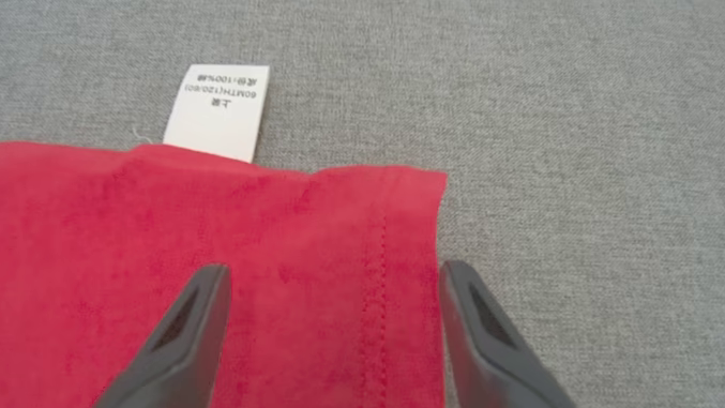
<question>Which is the closer of the two, the spot at 608,29 or the spot at 374,199?</question>
<answer>spot at 374,199</answer>
<question>depth from camera for the label near 218,111
Use meters. Just the number.</question>
<answer>0.167</answer>
<question>Estimate how far from the lens the spot at 597,91 is. Use meters. Just the number.</question>
<answer>0.190</answer>
<question>Report the depth value at the spot at 196,57. Use meters. Just the number.</question>
<answer>0.182</answer>
<question>Find the depth of the spot at 73,186. Use meters. Just the number.</question>
<answer>0.153</answer>
